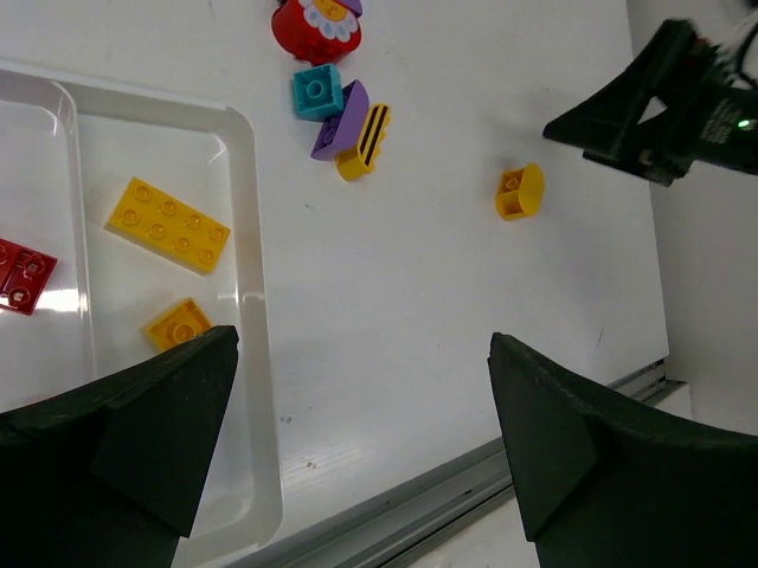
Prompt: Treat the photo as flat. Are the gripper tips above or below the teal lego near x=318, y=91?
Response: The gripper tips appear below the teal lego near x=318, y=91 in the photo.

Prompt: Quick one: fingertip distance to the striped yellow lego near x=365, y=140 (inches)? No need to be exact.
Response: Estimated at 10 in.

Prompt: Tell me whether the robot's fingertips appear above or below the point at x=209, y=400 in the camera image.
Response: In the camera image, the robot's fingertips are above the point at x=209, y=400.

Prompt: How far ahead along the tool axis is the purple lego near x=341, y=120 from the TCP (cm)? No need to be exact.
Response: 24 cm ahead.

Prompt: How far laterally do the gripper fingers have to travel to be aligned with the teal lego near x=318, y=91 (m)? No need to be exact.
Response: 0.04 m to the left, approximately.

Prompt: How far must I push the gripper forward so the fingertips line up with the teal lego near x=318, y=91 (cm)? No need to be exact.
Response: The teal lego near x=318, y=91 is 26 cm ahead.

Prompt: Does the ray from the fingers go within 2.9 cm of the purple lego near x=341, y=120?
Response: no

